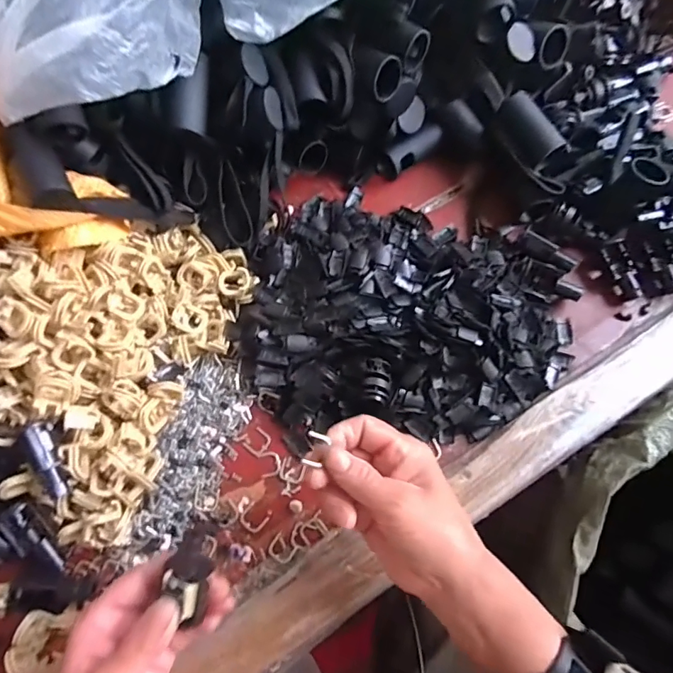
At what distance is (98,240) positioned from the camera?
0.355 m

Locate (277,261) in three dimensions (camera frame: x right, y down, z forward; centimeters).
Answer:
(-5.1, -6.4, 40.6)

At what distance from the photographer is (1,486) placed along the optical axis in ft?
0.989

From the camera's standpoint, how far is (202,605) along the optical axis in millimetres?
251

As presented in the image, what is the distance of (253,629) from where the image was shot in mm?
304

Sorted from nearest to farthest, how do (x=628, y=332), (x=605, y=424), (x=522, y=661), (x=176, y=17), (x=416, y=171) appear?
(x=522, y=661), (x=176, y=17), (x=605, y=424), (x=628, y=332), (x=416, y=171)

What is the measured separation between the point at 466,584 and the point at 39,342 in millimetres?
310

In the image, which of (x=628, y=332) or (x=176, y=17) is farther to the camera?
(x=628, y=332)

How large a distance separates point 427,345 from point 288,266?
138 mm

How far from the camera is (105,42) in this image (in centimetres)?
28.3

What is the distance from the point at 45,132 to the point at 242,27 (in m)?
0.154

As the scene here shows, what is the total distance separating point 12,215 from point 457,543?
0.346 metres

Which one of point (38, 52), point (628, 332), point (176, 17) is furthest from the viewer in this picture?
point (628, 332)

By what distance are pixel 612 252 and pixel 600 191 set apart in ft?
0.181

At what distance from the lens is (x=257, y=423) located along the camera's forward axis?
0.373m

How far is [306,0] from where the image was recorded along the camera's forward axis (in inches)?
12.98

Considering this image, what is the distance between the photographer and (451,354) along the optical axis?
14.80 inches

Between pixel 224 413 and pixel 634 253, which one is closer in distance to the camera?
pixel 224 413

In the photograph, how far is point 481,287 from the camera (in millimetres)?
399

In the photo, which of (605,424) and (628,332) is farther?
(628,332)

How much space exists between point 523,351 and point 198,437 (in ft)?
0.863

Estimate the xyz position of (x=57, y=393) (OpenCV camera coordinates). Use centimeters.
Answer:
(-19.3, 4.0, 31.5)

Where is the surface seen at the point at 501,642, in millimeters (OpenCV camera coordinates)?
(88, 165, 248)
